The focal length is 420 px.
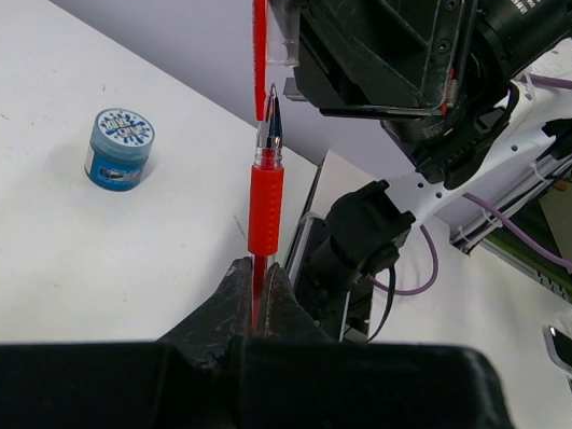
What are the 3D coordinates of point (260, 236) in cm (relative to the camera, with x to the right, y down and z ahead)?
(-0.8, 0.7, 13.5)

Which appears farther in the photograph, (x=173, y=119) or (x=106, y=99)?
(x=173, y=119)

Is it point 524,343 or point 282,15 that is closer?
point 282,15

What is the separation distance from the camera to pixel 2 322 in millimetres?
340

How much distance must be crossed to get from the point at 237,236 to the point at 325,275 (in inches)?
4.78

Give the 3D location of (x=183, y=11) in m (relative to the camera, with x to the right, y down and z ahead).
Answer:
(-0.162, -0.320, 0.670)

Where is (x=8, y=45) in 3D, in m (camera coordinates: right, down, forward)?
(-0.370, -0.224, 0.557)

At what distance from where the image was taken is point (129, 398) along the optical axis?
3.2cm

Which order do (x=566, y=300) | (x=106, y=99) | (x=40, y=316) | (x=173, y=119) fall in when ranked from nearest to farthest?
(x=40, y=316)
(x=106, y=99)
(x=173, y=119)
(x=566, y=300)

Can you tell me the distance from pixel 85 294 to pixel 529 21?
402 millimetres

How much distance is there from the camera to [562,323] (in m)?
0.79

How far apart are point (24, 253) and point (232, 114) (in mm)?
411

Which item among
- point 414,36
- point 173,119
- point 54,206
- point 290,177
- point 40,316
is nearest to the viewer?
point 414,36

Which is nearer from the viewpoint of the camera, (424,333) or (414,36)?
(414,36)

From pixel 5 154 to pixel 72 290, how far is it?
0.18 meters

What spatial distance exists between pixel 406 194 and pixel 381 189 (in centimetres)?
2.6

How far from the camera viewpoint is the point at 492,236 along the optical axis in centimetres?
87.3

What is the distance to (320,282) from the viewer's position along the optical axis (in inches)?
20.20

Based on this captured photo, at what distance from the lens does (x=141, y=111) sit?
1.970 feet

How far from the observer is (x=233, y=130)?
0.68m

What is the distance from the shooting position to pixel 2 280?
1.186 ft

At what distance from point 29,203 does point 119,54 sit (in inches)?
13.37

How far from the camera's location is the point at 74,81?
0.57 meters
